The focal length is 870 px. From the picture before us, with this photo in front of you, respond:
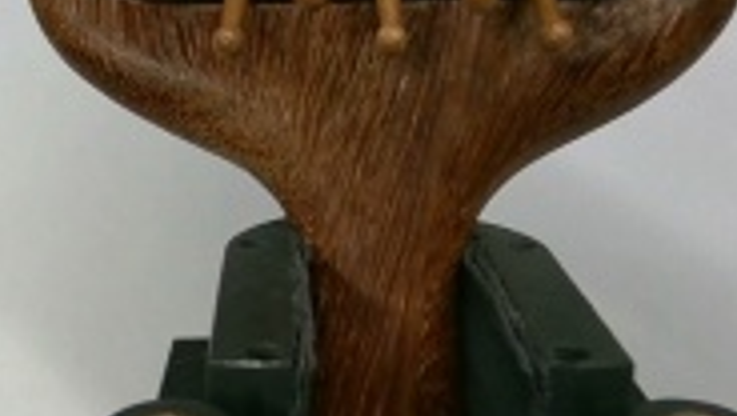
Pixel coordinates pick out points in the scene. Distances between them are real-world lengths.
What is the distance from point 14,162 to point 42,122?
0.52 inches

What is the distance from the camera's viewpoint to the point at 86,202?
0.677 feet

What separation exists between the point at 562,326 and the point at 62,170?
165 millimetres

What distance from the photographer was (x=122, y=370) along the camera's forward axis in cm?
18.4

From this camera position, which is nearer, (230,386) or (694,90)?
(230,386)

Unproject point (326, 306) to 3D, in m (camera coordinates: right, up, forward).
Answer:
(-0.004, -0.009, 0.083)

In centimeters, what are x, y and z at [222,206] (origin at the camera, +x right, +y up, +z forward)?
(-3.5, 0.0, 20.6)

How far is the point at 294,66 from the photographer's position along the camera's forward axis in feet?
0.261

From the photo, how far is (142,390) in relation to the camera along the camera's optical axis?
0.597 feet

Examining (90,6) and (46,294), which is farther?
(46,294)

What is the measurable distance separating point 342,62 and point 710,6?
3.4 centimetres

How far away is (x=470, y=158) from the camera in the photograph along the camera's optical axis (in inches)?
3.23

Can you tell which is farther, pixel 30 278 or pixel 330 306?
pixel 30 278

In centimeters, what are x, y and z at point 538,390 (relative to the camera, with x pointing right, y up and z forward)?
(1.3, -1.5, 7.0)

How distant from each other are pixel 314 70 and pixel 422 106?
1.0 cm

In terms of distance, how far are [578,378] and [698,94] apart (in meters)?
0.173

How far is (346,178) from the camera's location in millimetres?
81

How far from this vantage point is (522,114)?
82 millimetres

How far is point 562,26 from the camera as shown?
0.252 feet

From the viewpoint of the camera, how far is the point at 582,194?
20.9 cm

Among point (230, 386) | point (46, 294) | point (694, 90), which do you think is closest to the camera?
point (230, 386)

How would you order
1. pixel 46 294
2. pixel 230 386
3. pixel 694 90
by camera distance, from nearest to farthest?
1. pixel 230 386
2. pixel 46 294
3. pixel 694 90
